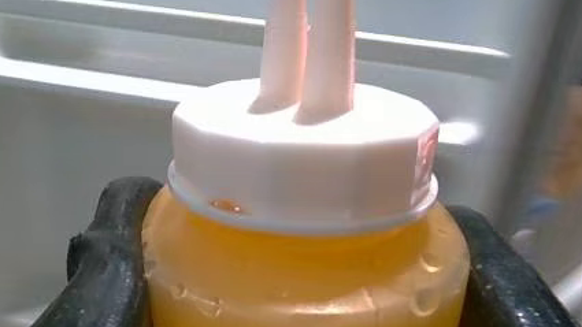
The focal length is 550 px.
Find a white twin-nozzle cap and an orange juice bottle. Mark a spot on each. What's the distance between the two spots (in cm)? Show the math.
White twin-nozzle cap: pixel (296, 151), depth ~ 5.8 cm
Orange juice bottle: pixel (308, 260), depth ~ 6.3 cm
Offset in the image plane ~ 1.2 cm
Depth offset = 6.3 - 5.8 = 0.5 cm
Straight-line distance = sqrt(offset in the image plane**2 + depth offset**2) = sqrt(1.2**2 + 0.5**2) = 1.3 cm
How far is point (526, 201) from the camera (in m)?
0.292
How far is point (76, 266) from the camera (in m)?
0.071
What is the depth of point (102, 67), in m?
0.342
